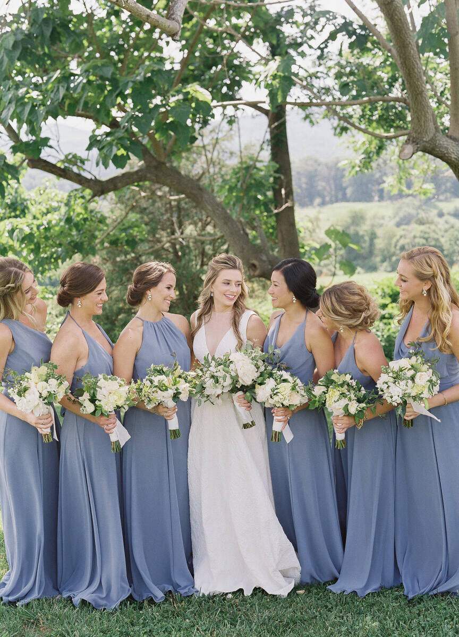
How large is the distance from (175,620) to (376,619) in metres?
1.32

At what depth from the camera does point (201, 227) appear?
1379 centimetres

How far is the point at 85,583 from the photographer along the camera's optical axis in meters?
4.30

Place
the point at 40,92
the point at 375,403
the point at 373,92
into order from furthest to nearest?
the point at 373,92
the point at 40,92
the point at 375,403

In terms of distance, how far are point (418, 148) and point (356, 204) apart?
218ft

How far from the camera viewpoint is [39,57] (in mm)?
6957

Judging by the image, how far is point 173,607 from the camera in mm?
4195

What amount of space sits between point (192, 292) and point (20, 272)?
345 inches

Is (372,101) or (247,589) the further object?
(372,101)

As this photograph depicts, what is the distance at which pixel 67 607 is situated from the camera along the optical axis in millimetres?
4137

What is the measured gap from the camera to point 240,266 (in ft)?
15.6

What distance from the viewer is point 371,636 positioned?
3.74 meters

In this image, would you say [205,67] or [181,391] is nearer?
[181,391]

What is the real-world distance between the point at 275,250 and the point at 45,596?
1037 centimetres

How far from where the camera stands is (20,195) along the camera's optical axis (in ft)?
31.6

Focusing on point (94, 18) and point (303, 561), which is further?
point (94, 18)

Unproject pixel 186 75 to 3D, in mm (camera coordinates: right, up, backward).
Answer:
(-683, 3835, -9523)

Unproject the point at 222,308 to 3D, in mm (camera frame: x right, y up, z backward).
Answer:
(-57, 78, -4801)

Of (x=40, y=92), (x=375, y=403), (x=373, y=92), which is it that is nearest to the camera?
(x=375, y=403)

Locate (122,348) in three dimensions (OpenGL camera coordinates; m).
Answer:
(-0.79, -0.22, -4.45)

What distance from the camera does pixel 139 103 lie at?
238 inches

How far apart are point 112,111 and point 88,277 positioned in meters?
5.02

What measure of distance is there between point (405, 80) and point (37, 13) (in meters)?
3.87
